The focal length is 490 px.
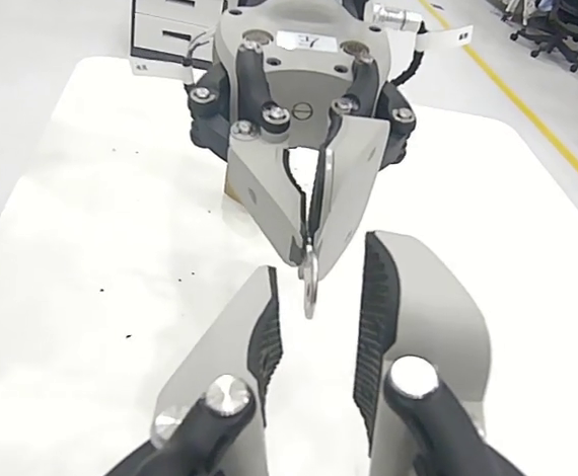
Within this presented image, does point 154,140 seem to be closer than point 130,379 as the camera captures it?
No

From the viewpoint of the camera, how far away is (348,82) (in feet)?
0.602

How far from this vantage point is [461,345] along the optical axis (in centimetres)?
9.1

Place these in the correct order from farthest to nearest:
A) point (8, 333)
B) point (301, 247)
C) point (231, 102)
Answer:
point (8, 333) > point (231, 102) > point (301, 247)

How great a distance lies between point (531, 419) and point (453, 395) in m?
0.304

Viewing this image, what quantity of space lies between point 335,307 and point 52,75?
5.826ft

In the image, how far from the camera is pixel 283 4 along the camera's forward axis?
0.664ft

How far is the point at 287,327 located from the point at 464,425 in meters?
0.278

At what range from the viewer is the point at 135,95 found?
552 mm

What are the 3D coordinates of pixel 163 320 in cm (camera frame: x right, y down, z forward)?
(-8.6, 5.6, 33.1)

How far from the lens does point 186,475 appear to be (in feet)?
0.229

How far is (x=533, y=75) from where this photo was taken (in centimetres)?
368.2

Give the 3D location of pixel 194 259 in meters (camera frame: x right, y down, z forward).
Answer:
(-0.074, 0.016, 0.381)

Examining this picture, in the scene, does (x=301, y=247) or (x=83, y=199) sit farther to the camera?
(x=83, y=199)

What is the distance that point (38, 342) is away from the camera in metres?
0.300

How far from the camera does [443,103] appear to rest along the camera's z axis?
2845mm

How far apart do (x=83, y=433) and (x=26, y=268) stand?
139mm

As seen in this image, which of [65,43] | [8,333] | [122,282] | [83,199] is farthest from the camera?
[65,43]

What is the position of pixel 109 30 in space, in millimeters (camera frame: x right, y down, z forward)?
(-786, -917, 2143)

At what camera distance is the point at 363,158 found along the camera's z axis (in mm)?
164

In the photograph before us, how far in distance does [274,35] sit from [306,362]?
213mm

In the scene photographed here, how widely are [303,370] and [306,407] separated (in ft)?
0.092
